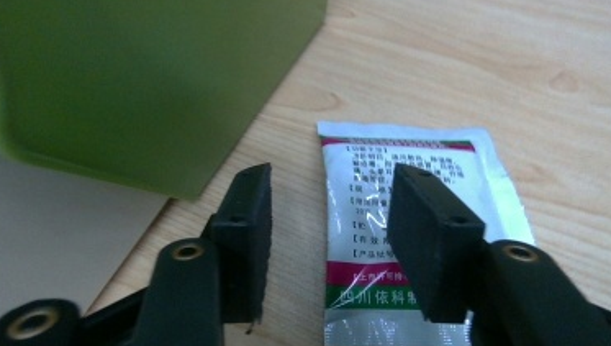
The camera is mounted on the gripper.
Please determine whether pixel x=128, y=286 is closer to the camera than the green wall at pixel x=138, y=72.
no
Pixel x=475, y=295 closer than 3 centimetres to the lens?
no
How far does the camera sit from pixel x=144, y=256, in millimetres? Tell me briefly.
The camera sees pixel x=144, y=256 at a depth of 115 millimetres.
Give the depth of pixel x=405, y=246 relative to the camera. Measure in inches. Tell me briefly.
Relative to the camera, pixel x=405, y=246 sits at a depth of 3.4 inches.
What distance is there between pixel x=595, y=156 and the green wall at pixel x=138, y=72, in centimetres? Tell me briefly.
The real-world distance between pixel x=595, y=156 and the green wall at pixel x=138, y=72 is approximately 16.6 centimetres.
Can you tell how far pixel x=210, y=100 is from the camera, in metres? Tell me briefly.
Looking through the camera, pixel x=210, y=100 is about 0.110 metres away.
